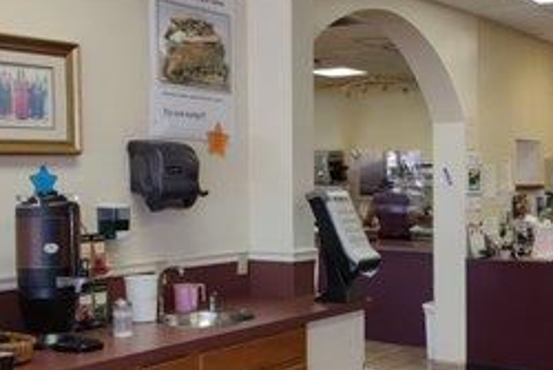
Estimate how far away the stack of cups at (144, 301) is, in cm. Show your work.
Endpoints: (143, 273), (143, 323)
Actual span ≈ 21.1 cm
Span in the image = 323 - 273 = 50 px
Focal length ≈ 870 px
Distance = focal length * actual span / span in the image = 870 * 21.1 / 50 = 367.1 cm
